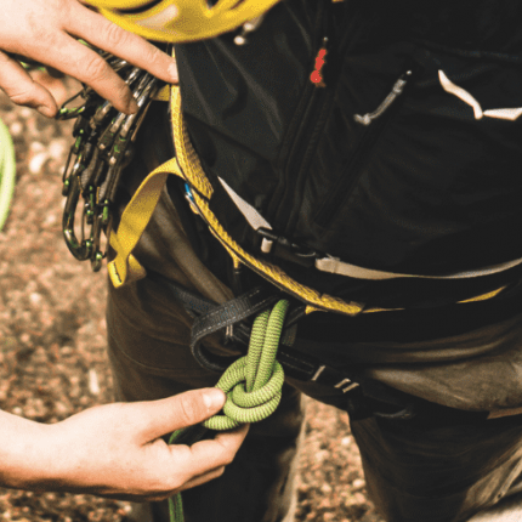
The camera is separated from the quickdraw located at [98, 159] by 103.1 centimetres.
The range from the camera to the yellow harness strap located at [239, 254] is 93.5 centimetres.
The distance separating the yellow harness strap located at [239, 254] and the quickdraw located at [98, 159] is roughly 16.5 centimetres.
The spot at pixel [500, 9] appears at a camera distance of 65.1 centimetres.
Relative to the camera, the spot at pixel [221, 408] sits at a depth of 95.1 centimetres.
